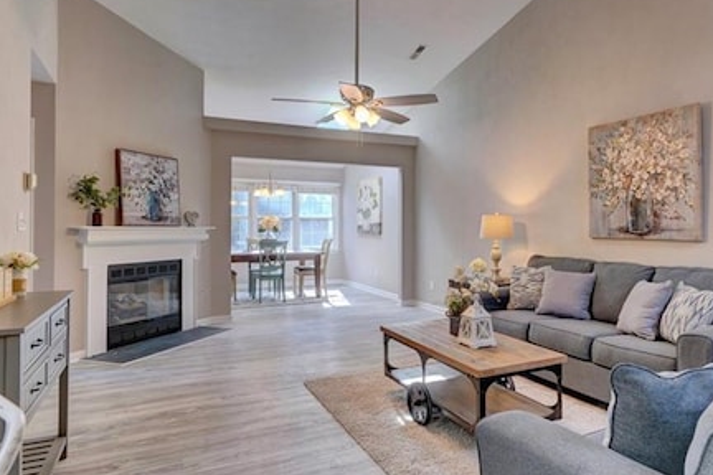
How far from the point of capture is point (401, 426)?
3.17 metres

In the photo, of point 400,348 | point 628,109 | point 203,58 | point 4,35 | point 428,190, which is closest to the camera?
point 4,35

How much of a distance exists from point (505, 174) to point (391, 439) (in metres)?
3.72

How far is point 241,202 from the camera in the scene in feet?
32.4

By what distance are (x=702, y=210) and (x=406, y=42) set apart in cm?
371

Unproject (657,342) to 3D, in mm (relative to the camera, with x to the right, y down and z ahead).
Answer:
(2062, 717, 3236)

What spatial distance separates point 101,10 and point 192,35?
0.87 metres

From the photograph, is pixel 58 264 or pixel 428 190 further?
pixel 428 190

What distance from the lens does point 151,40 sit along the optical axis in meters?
5.72

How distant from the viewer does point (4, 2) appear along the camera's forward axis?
9.90ft

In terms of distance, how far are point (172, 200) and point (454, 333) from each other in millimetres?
3997

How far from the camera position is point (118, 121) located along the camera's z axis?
540 centimetres

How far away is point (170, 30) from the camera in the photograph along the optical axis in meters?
5.56

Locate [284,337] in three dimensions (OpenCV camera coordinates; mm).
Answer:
(-775, 1115, 5777)

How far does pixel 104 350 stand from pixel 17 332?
356 centimetres

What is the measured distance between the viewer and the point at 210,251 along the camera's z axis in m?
6.69

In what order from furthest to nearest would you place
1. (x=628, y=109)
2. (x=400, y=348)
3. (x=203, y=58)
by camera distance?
(x=203, y=58) > (x=400, y=348) > (x=628, y=109)

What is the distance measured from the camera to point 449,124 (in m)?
6.86

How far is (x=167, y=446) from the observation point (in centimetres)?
305

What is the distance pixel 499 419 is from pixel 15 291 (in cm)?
270

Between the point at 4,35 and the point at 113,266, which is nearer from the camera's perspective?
the point at 4,35

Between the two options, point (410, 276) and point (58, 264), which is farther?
point (410, 276)

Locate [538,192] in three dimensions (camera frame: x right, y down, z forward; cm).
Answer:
(201, -50, 528)
